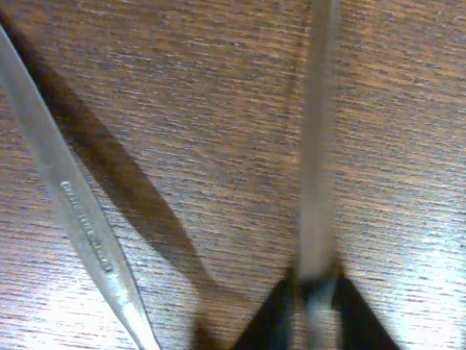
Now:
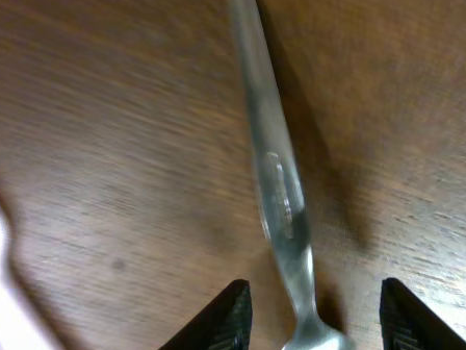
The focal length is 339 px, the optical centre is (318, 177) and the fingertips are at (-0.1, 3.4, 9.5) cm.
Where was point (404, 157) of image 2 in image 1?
[221, 160]
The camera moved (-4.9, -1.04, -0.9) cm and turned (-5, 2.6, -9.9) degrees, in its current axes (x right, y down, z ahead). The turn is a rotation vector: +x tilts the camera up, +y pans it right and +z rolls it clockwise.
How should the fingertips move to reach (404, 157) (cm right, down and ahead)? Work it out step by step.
Same point in image 1: (221, 160)
Lens distortion: small
Without the rotation = (221, 160) rotated by (5, -2.6, 9.9) degrees = (210, 112)
Disparity in x = 210 − 404 = -194 px
Pixels from centre = 210 − 318 = -108 px
Depth = (focal length × move right − pixels from centre × move ahead) ÷ disparity = (339 × (-4.9) − (-108) × (-0.9)) ÷ (-194) = (-1661.1 − 97.2) ÷ (-194) = -1758.3 ÷ (-194) = 9.1 cm
Right of the camera = (x − centre x) × depth ÷ focal length = (404 − 318) × 9.1 ÷ 339 = 2.3 cm
Down from the camera = (y − centre y) × depth ÷ focal length = (157 − 177) × 9.1 ÷ 339 = -0.5 cm
From the fingertips = (right, down, depth) − fingertips = (2.3, -0.5, 9.1) − (-0.1, 3.4, 9.5) = (2.4, -3.9, -0.4) cm
Between the fingers? no
